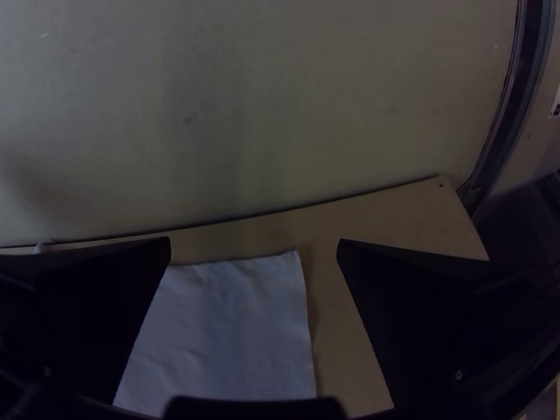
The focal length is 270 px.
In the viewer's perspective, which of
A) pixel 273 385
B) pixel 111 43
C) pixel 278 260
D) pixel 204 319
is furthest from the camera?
pixel 278 260

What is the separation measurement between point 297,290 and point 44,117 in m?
0.417

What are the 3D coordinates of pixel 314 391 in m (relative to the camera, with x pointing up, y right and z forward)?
(-0.218, 0.046, 0.264)

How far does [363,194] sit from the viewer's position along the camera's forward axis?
43.7cm

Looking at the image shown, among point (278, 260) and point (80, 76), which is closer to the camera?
point (80, 76)

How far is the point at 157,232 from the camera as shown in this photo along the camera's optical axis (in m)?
0.435

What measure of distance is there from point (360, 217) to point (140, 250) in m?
0.356

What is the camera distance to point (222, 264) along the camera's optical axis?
14.86 inches

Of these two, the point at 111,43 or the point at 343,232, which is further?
the point at 343,232

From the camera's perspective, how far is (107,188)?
35.9 cm

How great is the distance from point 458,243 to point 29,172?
2.297ft

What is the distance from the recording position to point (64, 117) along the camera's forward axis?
0.248 metres

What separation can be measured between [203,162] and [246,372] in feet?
0.919

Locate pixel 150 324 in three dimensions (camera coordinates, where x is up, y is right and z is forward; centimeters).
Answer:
(-17.3, -18.1, 33.1)

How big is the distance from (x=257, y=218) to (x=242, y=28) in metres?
0.278

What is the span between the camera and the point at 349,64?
0.846 feet

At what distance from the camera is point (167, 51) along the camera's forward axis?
219mm

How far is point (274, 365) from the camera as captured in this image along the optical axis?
0.288 m

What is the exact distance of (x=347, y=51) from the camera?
24.6cm

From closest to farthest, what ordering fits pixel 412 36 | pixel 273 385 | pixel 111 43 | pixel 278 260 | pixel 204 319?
pixel 111 43 → pixel 412 36 → pixel 273 385 → pixel 204 319 → pixel 278 260

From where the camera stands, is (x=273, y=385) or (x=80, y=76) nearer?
(x=80, y=76)

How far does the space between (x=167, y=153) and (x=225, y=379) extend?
30.3 cm

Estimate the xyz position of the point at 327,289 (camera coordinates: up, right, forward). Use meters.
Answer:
(-0.106, 0.064, 0.339)
